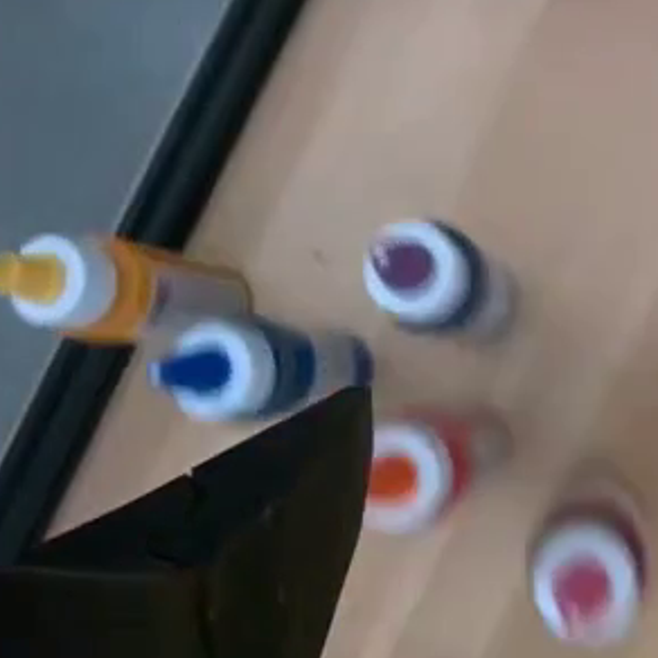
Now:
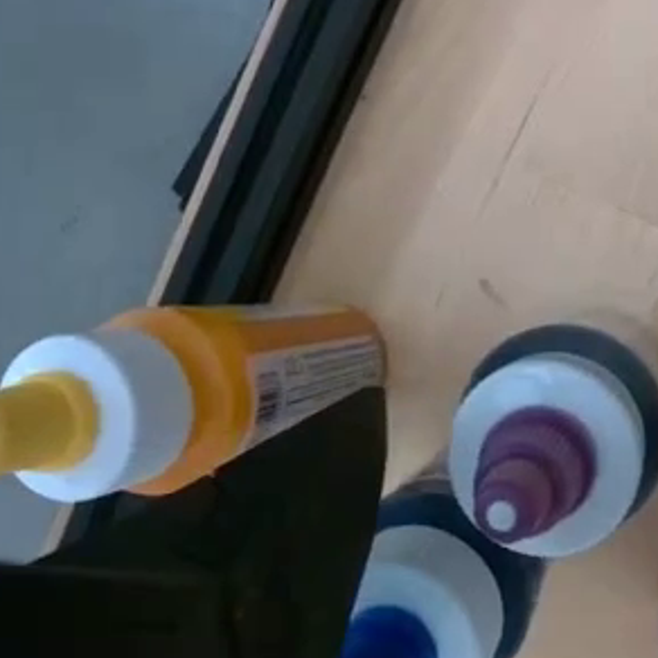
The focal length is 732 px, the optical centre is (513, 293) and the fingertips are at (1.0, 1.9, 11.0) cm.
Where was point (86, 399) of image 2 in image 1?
[61, 270]
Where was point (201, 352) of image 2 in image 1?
[127, 262]
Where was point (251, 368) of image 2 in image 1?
[154, 273]
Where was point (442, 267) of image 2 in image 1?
[291, 241]
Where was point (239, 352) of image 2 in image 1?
[148, 264]
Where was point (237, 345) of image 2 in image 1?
[147, 261]
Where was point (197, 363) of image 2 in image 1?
[123, 267]
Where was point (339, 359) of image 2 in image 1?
[214, 286]
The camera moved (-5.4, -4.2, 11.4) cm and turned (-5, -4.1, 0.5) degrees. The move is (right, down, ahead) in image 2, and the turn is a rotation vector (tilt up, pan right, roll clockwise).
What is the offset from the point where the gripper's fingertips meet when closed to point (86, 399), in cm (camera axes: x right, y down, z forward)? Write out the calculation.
In image 1: (61, 270)
Lens distortion: small
Without the rotation = (61, 270) rotated by (5, 4.1, -0.5) degrees = (127, 212)
Parallax in y = 212 - 399 = -187 px
Pixels from centre = 212 - 293 = -81 px
Depth = (focal length × move down - pixels from centre × move ahead) / parallax = (732 × (-4.2) - (-81) × 11.4) / (-187) = (-3074.4 - (-923.4)) / (-187) = -2151 / (-187) = 11.5 cm
Right of the camera = (x - centre x) × depth / focal length = (86 - 513) × 11.5 / 732 = -6.7 cm
Down from the camera = (y - centre y) × depth / focal length = (399 - 293) × 11.5 / 732 = 1.7 cm
Offset = (right, down, depth) - fingertips = (-6.7, 1.7, 11.5) - (1.0, 1.9, 11.0) = (-7.7, -0.2, 0.5) cm
Would closing now pinch that exact spot? no
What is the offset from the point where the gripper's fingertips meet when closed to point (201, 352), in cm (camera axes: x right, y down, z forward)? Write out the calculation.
In image 1: (127, 262)
Lens distortion: small
Without the rotation = (127, 262) rotated by (5, 4.1, -0.5) degrees = (189, 203)
Parallax in y = 203 - 352 = -149 px
Pixels from centre = 203 - 293 = -90 px
Depth = (focal length × move down - pixels from centre × move ahead) / parallax = (732 × (-4.2) - (-90) × 11.4) / (-149) = (-3074.4 - (-1026)) / (-149) = -2048.4 / (-149) = 13.7 cm
Right of the camera = (x - centre x) × depth / focal length = (201 - 513) × 13.7 / 732 = -5.8 cm
Down from the camera = (y - centre y) × depth / focal length = (352 - 293) × 13.7 / 732 = 1.1 cm
Offset = (right, down, depth) - fingertips = (-5.8, 1.1, 13.7) - (1.0, 1.9, 11.0) = (-6.8, -0.8, 2.7) cm
Would closing now pinch that exact spot? no
